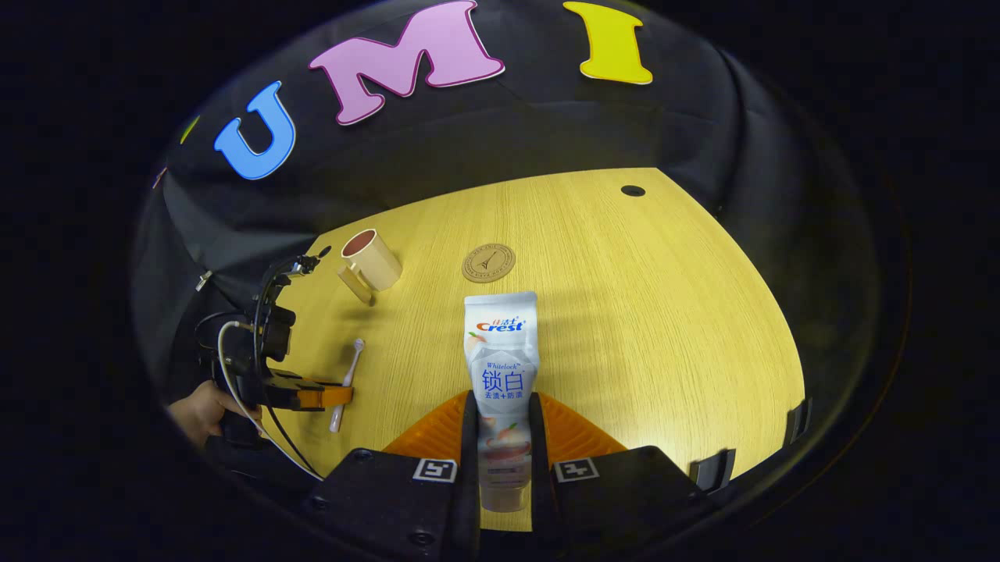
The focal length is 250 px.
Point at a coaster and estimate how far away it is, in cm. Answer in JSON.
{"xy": [487, 263], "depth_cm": 42.8}
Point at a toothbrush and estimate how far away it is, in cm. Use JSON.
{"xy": [349, 375], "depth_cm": 32.9}
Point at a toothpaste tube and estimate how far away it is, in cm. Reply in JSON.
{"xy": [501, 368], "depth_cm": 12.7}
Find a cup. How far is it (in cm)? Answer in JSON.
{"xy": [373, 257], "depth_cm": 40.2}
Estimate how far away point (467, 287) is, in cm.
40.5
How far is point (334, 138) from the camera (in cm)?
38.0
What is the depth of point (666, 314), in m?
0.280
